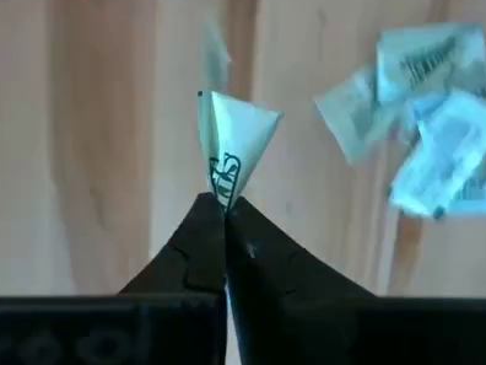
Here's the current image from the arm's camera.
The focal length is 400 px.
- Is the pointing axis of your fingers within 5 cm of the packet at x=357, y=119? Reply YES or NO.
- NO.
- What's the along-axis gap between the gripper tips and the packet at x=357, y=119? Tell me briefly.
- 8.4 cm from the fingertips.
